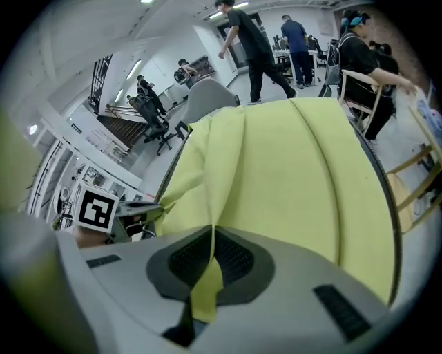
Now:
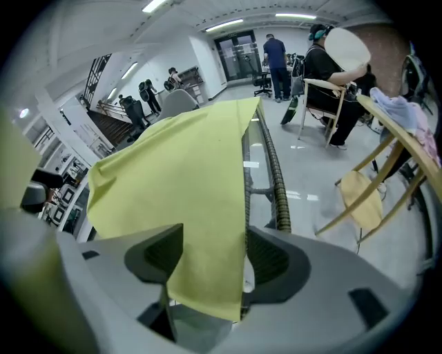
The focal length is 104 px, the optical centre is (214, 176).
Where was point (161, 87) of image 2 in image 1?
[171, 81]
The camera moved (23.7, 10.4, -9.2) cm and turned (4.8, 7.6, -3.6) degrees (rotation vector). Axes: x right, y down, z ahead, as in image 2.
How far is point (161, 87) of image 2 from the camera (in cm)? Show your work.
Same point in image 1: (171, 81)
Lens distortion: too large to triangulate
Depth ~ 305.4 cm
